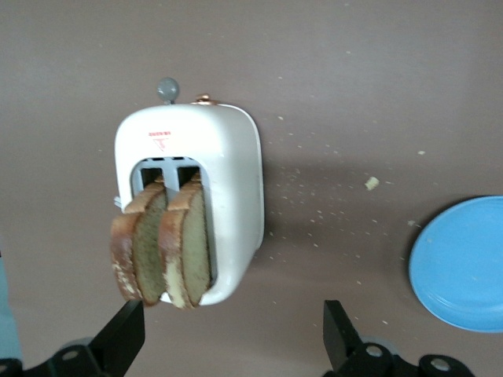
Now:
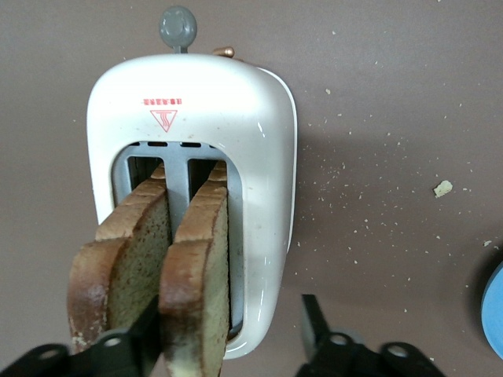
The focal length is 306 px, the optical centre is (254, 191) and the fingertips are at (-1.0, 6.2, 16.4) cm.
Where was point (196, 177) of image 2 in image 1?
[184, 180]
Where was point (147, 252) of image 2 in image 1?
[153, 224]
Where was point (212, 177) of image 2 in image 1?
[193, 178]
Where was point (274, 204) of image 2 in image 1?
[232, 192]
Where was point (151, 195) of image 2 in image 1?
[155, 190]
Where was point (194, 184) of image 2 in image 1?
[182, 183]
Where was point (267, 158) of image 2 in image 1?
[224, 163]
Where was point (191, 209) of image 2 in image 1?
[177, 194]
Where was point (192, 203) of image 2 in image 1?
[178, 192]
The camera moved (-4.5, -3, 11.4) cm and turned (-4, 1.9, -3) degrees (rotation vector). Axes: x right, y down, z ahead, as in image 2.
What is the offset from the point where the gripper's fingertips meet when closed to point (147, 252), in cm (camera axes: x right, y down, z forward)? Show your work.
Same point in image 1: (153, 224)
Lens distortion: small
With the camera's turn undone = (153, 224) rotated by (4, -1.9, 3) degrees = (141, 197)
Disparity in y = 197 - 252 = -55 px
Pixels from centre = 197 - 191 = 6 px
Depth = (focal length · move down - pixels from centre · move ahead) / disparity = (306 · (-3) - 6 · 11.4) / (-55) = (-918 - 68.4) / (-55) = -986.4 / (-55) = 17.9 cm
Right of the camera = (x - centre x) · depth / focal length = (147 - 254) · 17.9 / 306 = -6.3 cm
Down from the camera = (y - centre y) · depth / focal length = (252 - 191) · 17.9 / 306 = 3.6 cm
From the fingertips = (right, down, depth) - fingertips = (-6.3, 3.6, 17.9) - (-1.0, 6.2, 16.4) = (-5.3, -2.6, 1.5) cm
Between the fingers? no
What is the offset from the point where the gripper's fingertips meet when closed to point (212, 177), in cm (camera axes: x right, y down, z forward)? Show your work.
Same point in image 1: (193, 178)
Lens distortion: small
With the camera's turn undone = (193, 178) rotated by (4, -1.9, 3) degrees = (183, 153)
Disparity in x = 183 - 212 = -29 px
Pixels from centre = 183 - 254 = -71 px
Depth = (focal length · move right - pixels from centre · move ahead) / disparity = (306 · (-4.5) - (-71) · 11.4) / (-29) = (-1377 - (-809.4)) / (-29) = -567.6 / (-29) = 19.6 cm
Right of the camera = (x - centre x) · depth / focal length = (212 - 254) · 19.6 / 306 = -2.7 cm
Down from the camera = (y - centre y) · depth / focal length = (177 - 191) · 19.6 / 306 = -0.9 cm
From the fingertips = (right, down, depth) - fingertips = (-2.7, -0.9, 19.6) - (-1.0, 6.2, 16.4) = (-1.7, -7.1, 3.2) cm
Between the fingers? no
